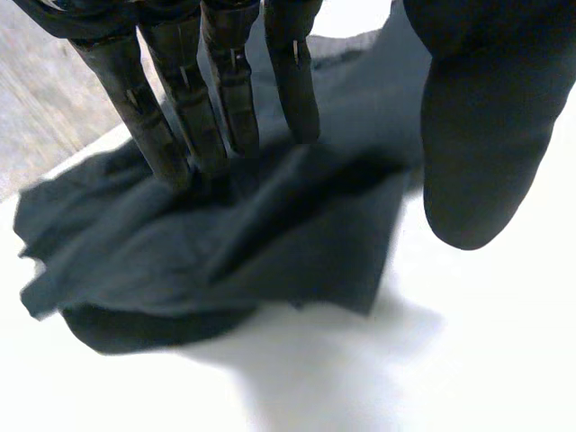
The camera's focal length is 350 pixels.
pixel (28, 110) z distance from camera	60.7 centimetres
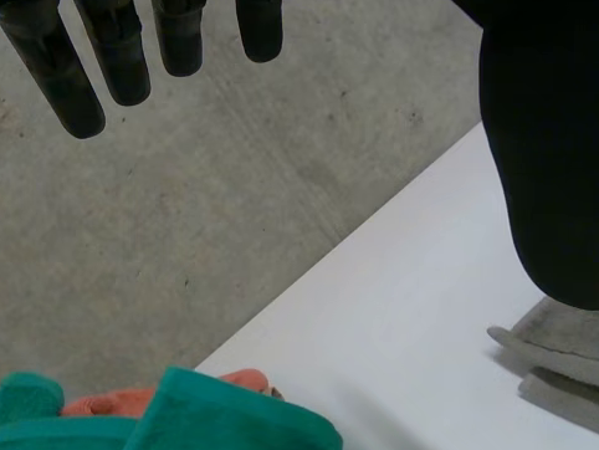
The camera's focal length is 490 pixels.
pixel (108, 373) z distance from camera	63.3 centimetres
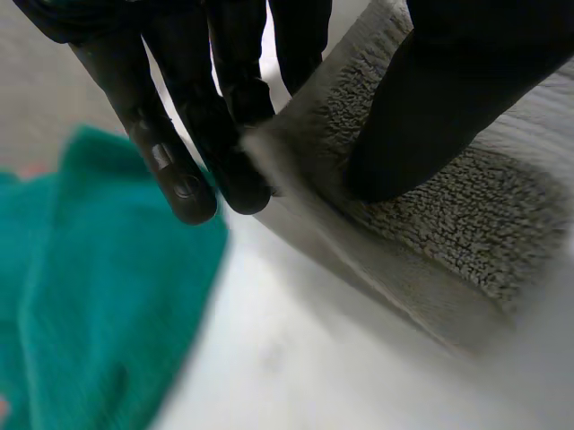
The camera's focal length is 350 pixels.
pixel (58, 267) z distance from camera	26.4 centimetres
